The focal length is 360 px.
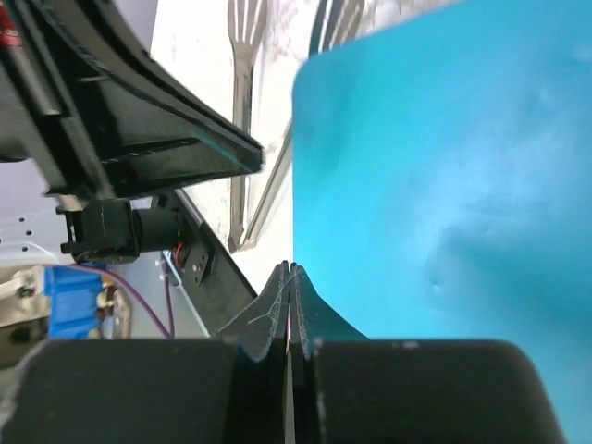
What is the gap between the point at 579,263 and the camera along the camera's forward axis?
0.131 m

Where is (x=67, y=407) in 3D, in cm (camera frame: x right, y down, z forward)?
(-1.9, 1.6, 3.0)

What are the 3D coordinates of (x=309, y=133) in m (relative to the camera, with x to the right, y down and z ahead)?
(0.010, -0.057, 0.232)

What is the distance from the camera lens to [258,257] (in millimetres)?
399

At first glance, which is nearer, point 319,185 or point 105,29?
point 105,29

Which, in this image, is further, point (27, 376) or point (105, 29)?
point (105, 29)

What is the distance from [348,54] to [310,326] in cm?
17.2

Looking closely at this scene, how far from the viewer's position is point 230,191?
40.3 centimetres

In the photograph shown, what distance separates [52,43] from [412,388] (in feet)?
0.623

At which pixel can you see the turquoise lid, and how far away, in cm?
(444,185), 16.6 cm

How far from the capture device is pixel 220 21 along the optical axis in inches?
16.87

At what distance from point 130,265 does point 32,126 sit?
24.31 inches

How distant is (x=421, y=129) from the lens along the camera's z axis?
6.83 inches

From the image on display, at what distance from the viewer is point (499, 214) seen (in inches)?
5.90

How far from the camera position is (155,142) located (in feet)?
0.623

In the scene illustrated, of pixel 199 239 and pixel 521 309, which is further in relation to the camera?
pixel 199 239

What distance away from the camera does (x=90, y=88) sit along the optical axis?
166 mm

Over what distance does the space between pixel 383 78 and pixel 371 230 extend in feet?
0.265
